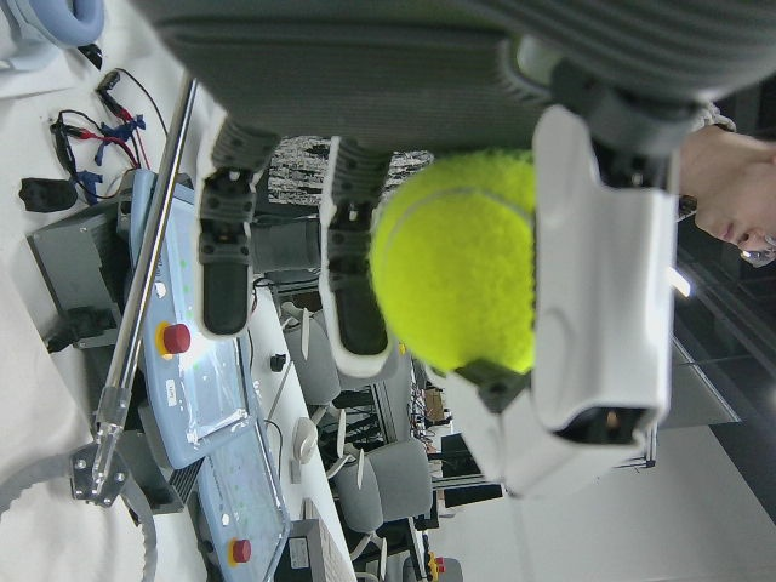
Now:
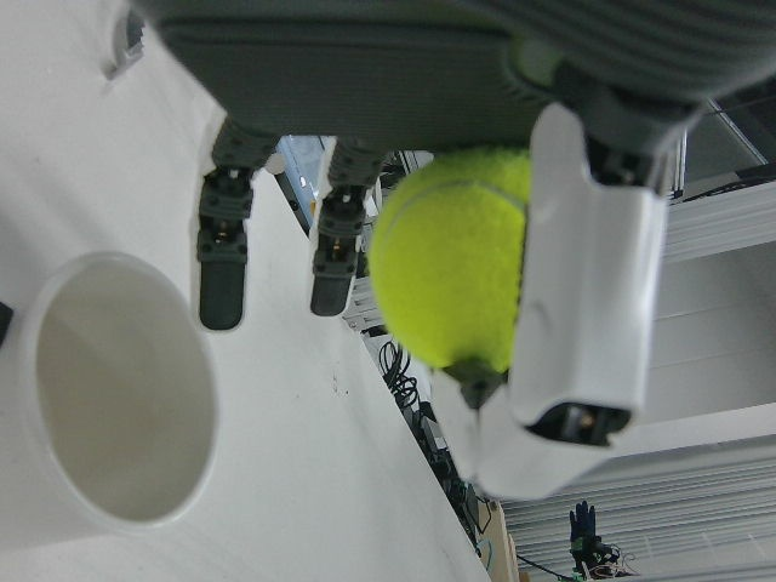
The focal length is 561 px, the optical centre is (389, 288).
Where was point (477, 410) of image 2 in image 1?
on the gripper
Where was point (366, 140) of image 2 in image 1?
on the gripper
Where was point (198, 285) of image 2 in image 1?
moved
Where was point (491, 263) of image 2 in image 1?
moved
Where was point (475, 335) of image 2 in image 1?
moved
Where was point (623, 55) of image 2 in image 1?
on the gripper
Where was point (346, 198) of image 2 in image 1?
moved
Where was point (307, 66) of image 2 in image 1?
on the gripper
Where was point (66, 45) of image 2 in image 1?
out of view
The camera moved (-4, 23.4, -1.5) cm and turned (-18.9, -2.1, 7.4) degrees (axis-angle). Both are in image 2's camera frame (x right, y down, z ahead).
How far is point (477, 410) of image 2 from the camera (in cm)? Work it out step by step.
Same point in image 1: it moves with the camera, so can't triangulate
Depth ≈ 10.3 cm
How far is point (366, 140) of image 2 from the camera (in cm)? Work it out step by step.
Same point in image 1: it moves with the camera, so can't triangulate
Depth ≈ 11.0 cm
